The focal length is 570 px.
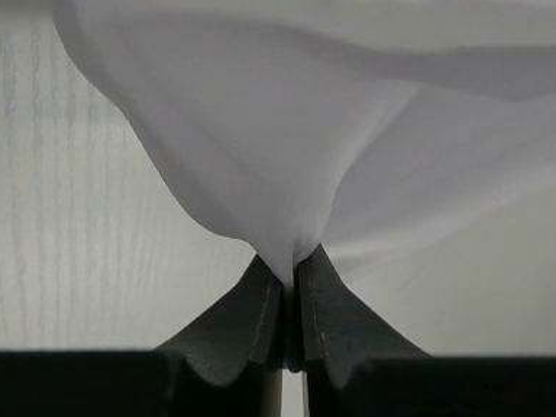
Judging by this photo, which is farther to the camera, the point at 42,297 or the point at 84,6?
the point at 42,297

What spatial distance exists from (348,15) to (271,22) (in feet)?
0.103

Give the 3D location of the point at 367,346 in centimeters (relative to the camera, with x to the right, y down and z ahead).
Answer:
(1.2, 1.9, 7.8)

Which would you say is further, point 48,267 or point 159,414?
point 48,267

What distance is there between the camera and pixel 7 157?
7.20 inches

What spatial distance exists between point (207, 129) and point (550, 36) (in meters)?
0.178

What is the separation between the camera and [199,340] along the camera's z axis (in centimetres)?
8.2

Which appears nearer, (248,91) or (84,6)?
(84,6)

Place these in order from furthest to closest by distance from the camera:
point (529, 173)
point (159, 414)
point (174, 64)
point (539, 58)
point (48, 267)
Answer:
1. point (529, 173)
2. point (539, 58)
3. point (48, 267)
4. point (174, 64)
5. point (159, 414)

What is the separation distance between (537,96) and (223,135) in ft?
0.586

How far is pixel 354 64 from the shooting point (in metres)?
0.222

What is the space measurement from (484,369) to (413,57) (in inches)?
8.60

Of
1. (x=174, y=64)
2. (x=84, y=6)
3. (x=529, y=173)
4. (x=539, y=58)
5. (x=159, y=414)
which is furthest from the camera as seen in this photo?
(x=529, y=173)

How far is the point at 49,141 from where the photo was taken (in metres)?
0.186

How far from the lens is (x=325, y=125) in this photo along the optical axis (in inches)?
9.04

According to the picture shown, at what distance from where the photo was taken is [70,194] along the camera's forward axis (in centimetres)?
20.2

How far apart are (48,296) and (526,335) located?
1.398 ft

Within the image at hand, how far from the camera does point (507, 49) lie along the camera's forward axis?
0.845 ft

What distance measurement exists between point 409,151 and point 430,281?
0.126m

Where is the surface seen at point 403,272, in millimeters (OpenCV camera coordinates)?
(75, 38, 339)

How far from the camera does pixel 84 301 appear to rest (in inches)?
9.29

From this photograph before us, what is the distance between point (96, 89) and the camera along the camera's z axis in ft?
0.595

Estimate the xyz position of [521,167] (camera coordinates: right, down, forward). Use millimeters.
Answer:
(140, -24, 320)
